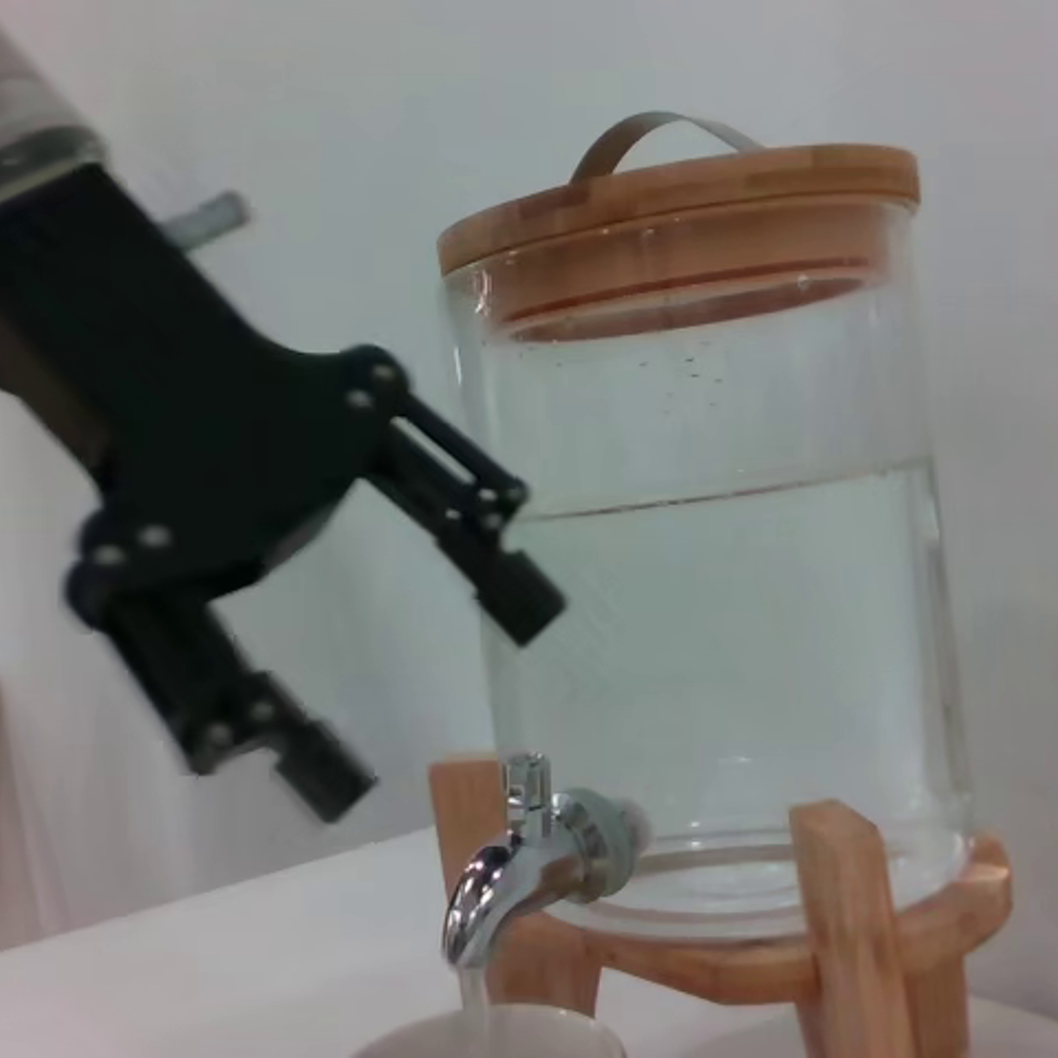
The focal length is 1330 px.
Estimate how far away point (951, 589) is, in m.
0.557
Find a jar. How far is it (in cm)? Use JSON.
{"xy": [724, 571], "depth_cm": 38.6}
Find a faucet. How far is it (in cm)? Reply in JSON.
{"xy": [514, 865], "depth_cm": 38.6}
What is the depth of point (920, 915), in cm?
38.8
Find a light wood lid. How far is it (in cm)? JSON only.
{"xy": [684, 221], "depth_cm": 37.2}
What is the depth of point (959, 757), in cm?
41.8
